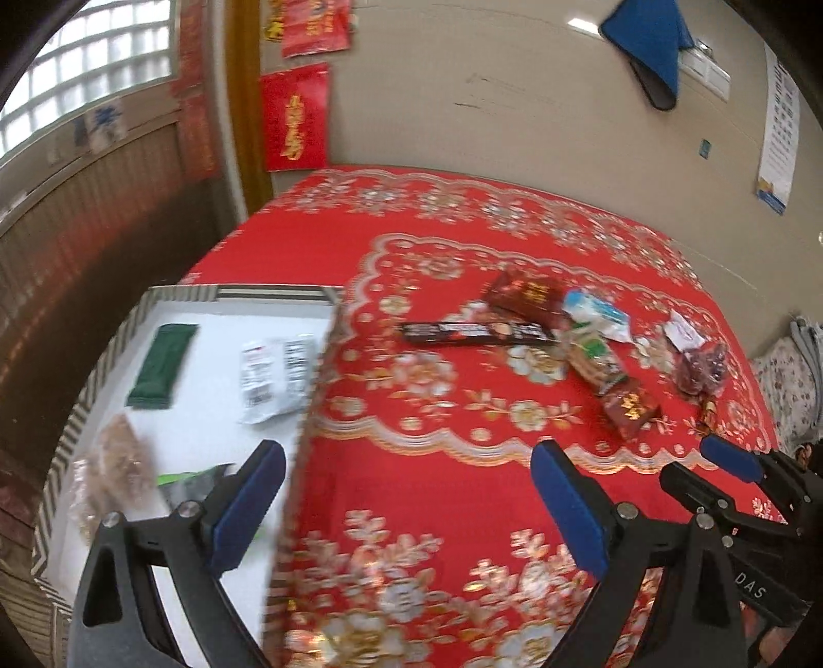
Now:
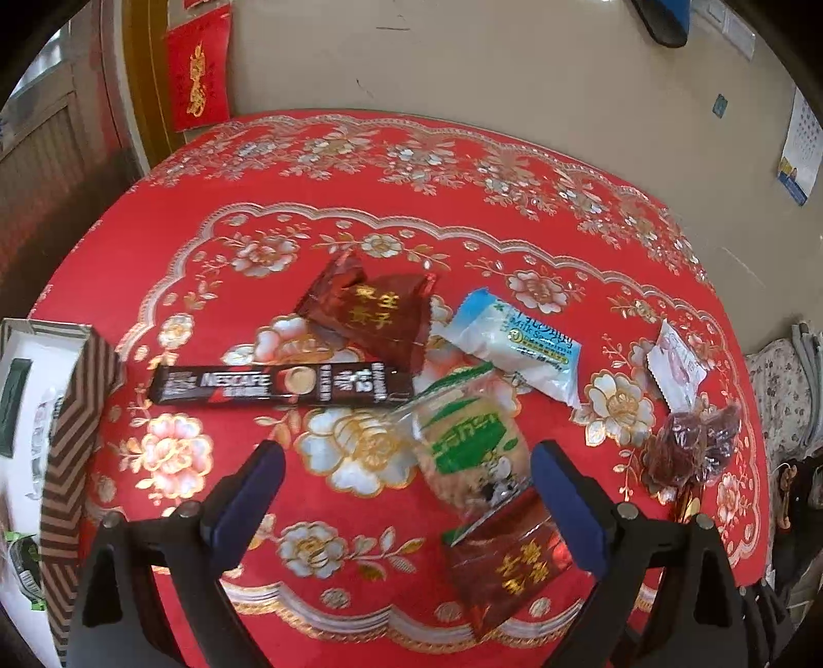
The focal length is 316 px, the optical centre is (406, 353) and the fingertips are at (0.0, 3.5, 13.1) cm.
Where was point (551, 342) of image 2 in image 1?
[615, 313]
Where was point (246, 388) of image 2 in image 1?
[472, 331]
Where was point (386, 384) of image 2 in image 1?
[544, 332]
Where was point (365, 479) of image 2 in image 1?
[546, 377]
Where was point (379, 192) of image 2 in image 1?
[492, 236]
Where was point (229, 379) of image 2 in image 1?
[458, 327]
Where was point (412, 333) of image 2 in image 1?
[553, 306]
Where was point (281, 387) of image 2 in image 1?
[495, 331]
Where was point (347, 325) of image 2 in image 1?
[523, 301]
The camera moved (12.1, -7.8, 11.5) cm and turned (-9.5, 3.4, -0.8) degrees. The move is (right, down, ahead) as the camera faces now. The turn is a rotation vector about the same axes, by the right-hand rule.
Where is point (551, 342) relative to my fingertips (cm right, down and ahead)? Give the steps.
In image 1: (615, 313)
Lens distortion: too large to triangulate
Depth: about 15.8 cm
Right of the camera: about 7.8 cm
Down from the camera: about -0.6 cm
From the fingertips = (right, down, depth) - fingertips = (7.8, -0.6, 15.8) - (0.0, 3.5, 13.1) = (7.8, -4.1, 2.7) cm
Is that point where the fingertips would close? no
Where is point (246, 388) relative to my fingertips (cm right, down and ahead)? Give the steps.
In image 1: (472, 331)
Lens distortion: too large to triangulate
Depth: about 14.1 cm
Right of the camera: about -7.9 cm
Down from the camera: about 1.7 cm
From the fingertips = (right, down, depth) - fingertips = (-7.9, 1.7, 14.1) - (0.0, 3.5, 13.1) = (-7.9, -1.8, 1.0) cm
Is that point where the fingertips would close? no
